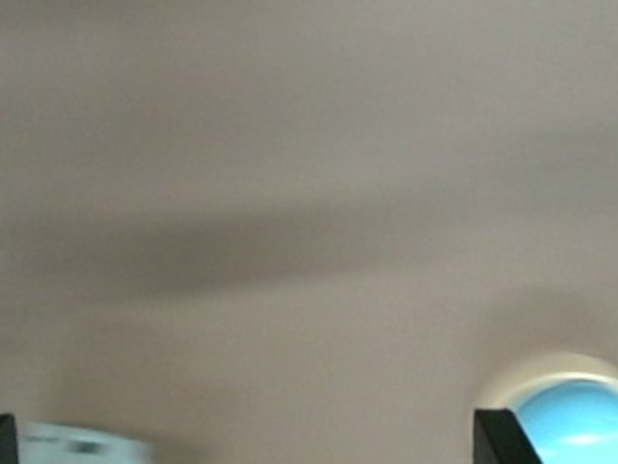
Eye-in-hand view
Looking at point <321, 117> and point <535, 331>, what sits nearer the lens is point <321, 117>.
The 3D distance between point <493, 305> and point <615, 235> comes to 5.2 centimetres.
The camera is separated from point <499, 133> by 26.8 centimetres.
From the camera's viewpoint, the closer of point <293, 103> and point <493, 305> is point <293, 103>.
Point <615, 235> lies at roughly 28.8 centimetres from the camera.
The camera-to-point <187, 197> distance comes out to 27.1 centimetres.
